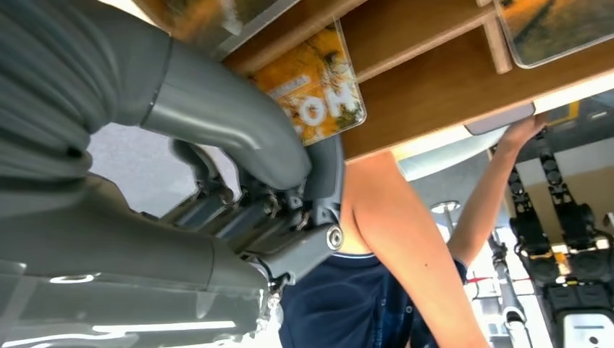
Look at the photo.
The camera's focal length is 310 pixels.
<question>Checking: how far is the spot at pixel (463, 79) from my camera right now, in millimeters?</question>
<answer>127</answer>
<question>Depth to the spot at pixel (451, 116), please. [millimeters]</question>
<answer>125</answer>
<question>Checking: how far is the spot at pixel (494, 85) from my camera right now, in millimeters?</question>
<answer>118</answer>
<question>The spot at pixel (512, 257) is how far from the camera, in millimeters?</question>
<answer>2144</answer>
